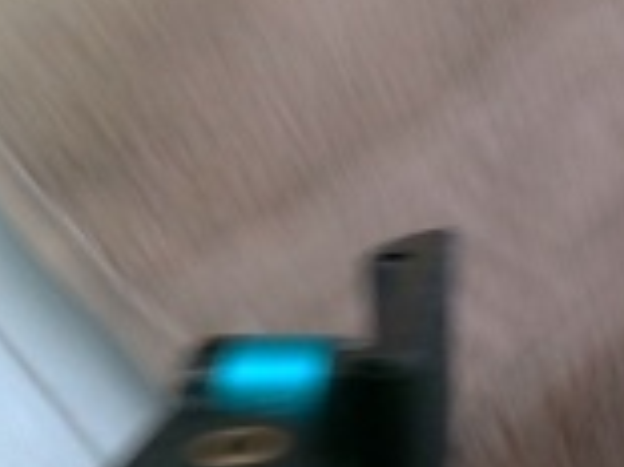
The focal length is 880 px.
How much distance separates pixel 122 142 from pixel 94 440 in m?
0.04

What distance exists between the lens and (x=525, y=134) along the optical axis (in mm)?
147

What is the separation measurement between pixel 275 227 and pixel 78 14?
60 millimetres

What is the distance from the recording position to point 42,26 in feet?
0.54

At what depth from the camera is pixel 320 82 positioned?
157mm

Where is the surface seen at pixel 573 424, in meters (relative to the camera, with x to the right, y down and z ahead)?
(0.032, 0.024, 0.103)

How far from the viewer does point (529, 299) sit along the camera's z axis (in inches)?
4.66

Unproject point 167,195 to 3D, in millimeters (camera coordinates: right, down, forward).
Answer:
(-20, -5, 136)

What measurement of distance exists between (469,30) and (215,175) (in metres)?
0.06

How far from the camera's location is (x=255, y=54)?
0.16 m

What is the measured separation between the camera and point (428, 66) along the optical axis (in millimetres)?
161

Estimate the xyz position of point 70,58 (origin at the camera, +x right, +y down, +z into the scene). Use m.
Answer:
(-0.038, -0.029, 0.157)

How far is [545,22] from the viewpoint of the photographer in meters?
0.16

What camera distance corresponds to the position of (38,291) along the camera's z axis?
0.14m

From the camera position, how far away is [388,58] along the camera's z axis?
0.16 m

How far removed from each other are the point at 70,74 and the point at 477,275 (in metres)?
0.07

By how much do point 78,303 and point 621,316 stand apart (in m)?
0.07

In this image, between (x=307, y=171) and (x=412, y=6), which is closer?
(x=307, y=171)

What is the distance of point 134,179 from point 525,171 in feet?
0.20
